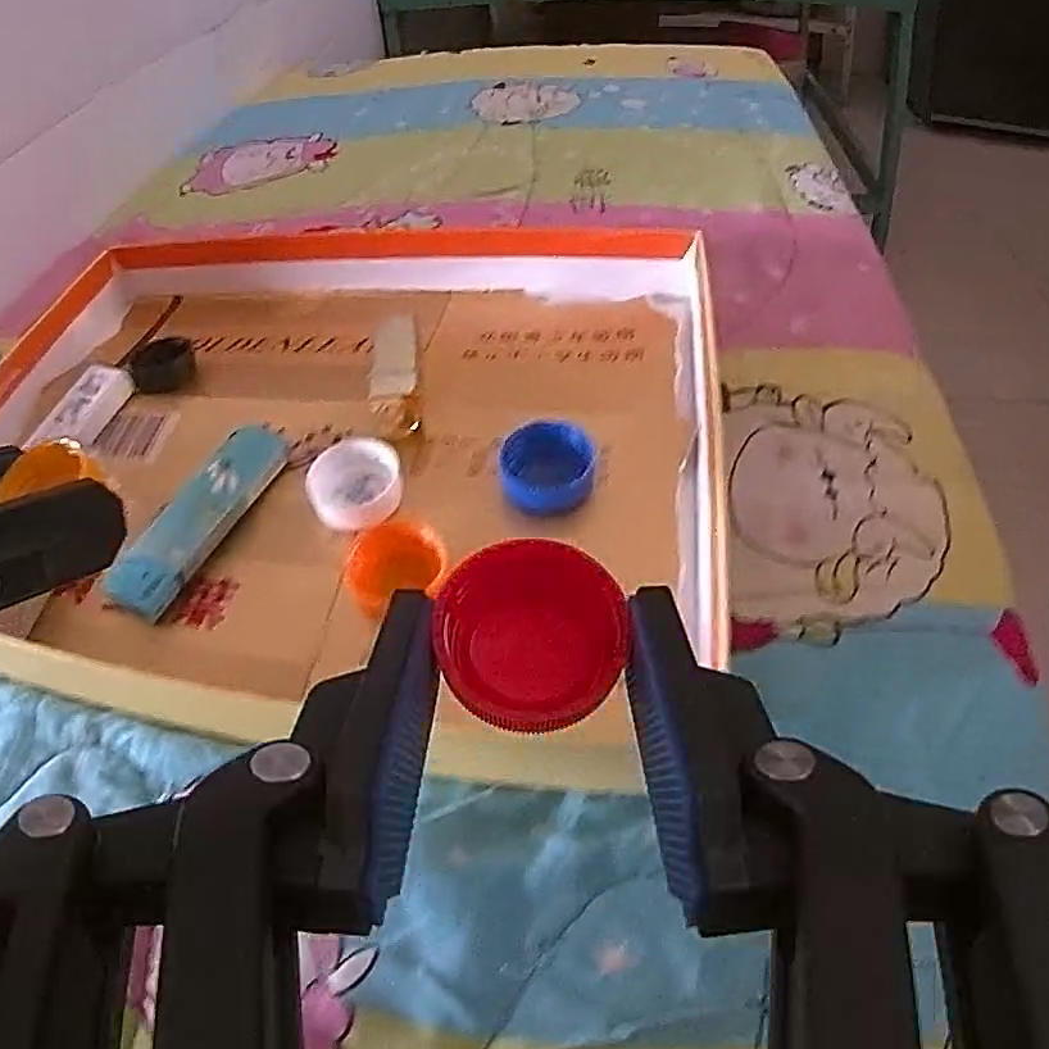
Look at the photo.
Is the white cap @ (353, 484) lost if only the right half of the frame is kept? Yes.
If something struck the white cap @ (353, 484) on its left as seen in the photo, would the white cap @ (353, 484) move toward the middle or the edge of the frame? The middle.
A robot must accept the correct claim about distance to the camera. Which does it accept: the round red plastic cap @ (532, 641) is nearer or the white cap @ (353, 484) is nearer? The round red plastic cap is nearer.
